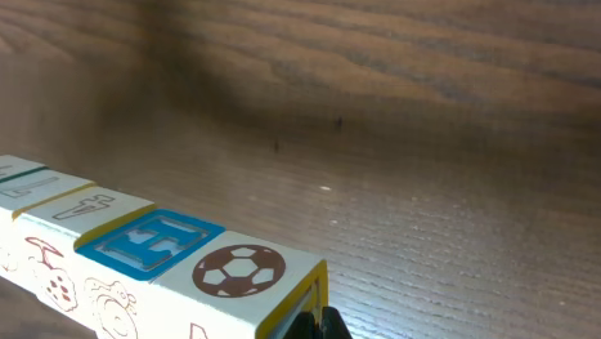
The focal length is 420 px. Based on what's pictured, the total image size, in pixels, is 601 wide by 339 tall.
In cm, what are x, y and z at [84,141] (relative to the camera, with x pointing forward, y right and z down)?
(29.5, -15.2, -2.0)

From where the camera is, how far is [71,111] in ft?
1.000

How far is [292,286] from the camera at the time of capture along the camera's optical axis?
0.096m

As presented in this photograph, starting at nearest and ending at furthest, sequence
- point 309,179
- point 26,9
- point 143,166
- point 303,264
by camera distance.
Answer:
point 303,264
point 309,179
point 143,166
point 26,9

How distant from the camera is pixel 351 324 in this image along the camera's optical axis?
8.03 inches

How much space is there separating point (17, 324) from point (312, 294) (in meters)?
0.300

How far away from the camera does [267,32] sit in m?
0.247

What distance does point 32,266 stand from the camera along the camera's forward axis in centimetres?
12.6

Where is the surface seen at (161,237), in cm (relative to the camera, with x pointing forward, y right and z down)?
(11.7, -3.9, 1.9)

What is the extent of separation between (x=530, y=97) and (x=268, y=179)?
135mm

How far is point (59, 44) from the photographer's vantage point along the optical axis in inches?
12.57

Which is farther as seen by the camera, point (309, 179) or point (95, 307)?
point (309, 179)

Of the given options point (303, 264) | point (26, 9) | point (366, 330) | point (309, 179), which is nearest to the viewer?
point (303, 264)

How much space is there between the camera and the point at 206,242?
0.374 ft

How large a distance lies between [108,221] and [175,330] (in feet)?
0.150

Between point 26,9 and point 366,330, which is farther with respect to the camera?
point 26,9

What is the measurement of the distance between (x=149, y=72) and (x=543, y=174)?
237mm

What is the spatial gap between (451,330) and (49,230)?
166 millimetres

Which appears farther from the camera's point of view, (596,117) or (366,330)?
(366,330)

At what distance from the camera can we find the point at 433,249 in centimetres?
19.4

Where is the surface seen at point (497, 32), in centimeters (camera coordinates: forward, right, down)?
(19.6, 9.2, -6.3)

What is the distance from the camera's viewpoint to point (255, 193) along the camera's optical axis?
235mm

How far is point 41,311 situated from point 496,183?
0.306 metres
